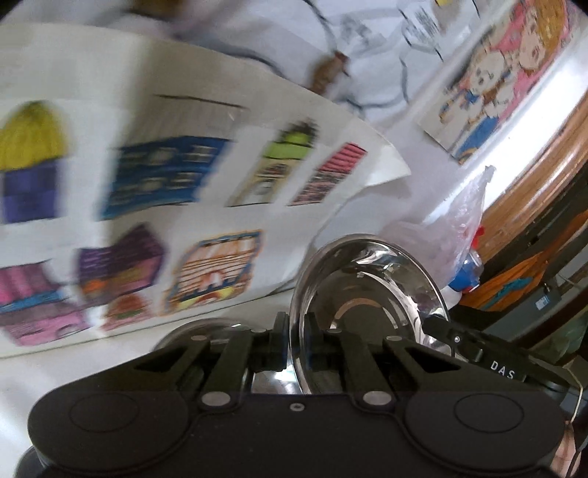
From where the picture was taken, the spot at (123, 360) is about 7.2 inches away.
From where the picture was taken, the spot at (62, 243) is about 3.7 inches away.
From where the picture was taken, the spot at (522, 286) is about 32.8 inches away.
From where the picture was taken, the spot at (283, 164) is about 5.9 inches away.
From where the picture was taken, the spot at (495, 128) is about 11.3 inches away.
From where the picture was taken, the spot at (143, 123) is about 3.2 inches away.
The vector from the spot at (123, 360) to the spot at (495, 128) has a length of 20.4 inches.
